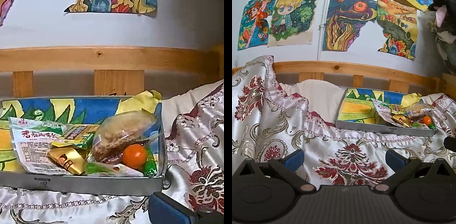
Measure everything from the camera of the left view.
[INFO] depth of the grey metal tray located at <57, 183> (cm): 35.2
[INFO] distance from camera to the spot at <102, 85> (cm): 61.6
[INFO] larger camera distance the spot at <6, 66> or the gold wrapper located at <66, 158>: spot at <6, 66>
